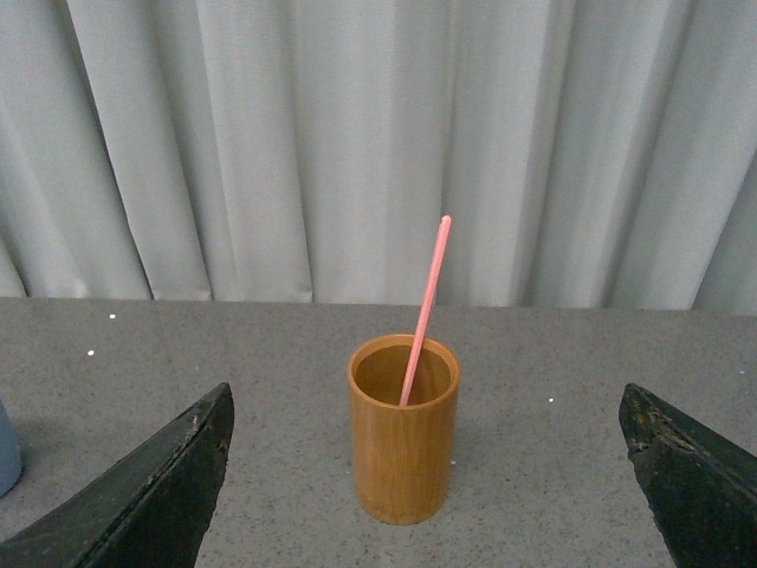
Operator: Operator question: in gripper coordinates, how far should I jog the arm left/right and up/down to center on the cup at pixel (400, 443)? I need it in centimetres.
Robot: right: 0.6, down: 18.4
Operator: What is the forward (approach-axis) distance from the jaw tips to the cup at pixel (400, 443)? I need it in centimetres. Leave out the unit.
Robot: 15.2
